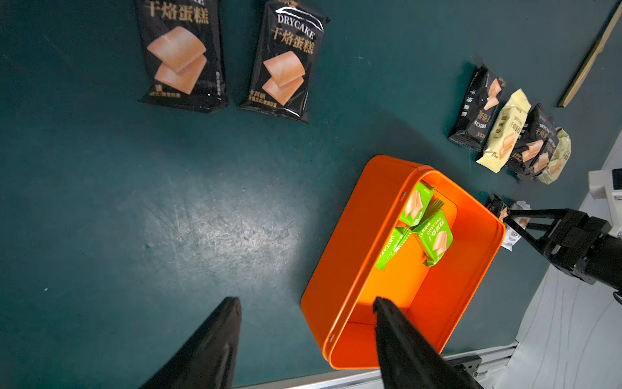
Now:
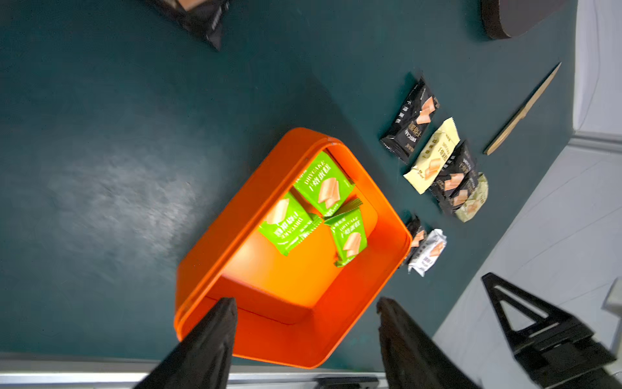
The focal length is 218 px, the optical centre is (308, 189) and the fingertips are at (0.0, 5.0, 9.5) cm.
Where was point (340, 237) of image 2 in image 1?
[428, 240]
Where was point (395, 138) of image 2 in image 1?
[465, 133]
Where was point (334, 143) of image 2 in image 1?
[427, 172]
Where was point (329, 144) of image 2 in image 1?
[422, 174]
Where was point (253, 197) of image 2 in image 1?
[357, 234]
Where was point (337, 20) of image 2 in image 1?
[393, 47]
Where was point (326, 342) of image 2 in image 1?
[438, 332]
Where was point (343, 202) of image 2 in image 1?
[426, 208]
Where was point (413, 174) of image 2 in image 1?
[487, 158]
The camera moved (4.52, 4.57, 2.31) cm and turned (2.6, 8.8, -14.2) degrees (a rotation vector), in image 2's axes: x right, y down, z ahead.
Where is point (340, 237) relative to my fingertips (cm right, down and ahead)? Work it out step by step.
Match in image 1: (428, 240)
Lens distortion: small
With the camera's turn undone = (428, 240) rotated by (-2.6, -8.8, 14.2) degrees = (373, 270)
Parallax in x = 373 - 340 = 33 px
Pixels from centre = 373 - 308 = 65 px
Depth = (focal length * move right - pixels from centre * move ahead) / parallax = (218 * 4.52 - 65 * 2.31) / 33 = (985.36 - 150.15) / 33 = 835.21 / 33 = 25.3 cm
Right of the camera ~ 3.7 cm
Down from the camera ~ 5.3 cm
Offset = (right, down, depth) - fingertips = (3.7, 5.3, 25.3) - (0.0, 5.0, 9.5) = (3.7, 0.3, 15.8) cm
Between the fingers? no
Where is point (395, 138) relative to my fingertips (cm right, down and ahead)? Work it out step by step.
Match in image 1: (465, 133)
Lens distortion: small
With the camera's turn undone = (465, 133) rotated by (-2.6, -8.8, 14.2) degrees = (425, 180)
Parallax in y = 180 - 138 = 42 px
Pixels from centre = 180 - 189 = -9 px
Depth = (focal length * move down - pixels from centre * move ahead) / parallax = (218 * 4.57 - (-9) * 2.31) / 42 = (996.26 - (-20.79)) / 42 = 1017.05 / 42 = 24.2 cm
Right of the camera ~ 9.7 cm
Down from the camera ~ -5.2 cm
Offset = (right, down, depth) - fingertips = (9.7, -5.2, 24.2) - (0.0, 5.0, 9.5) = (9.7, -10.2, 14.7) cm
Between the fingers? no
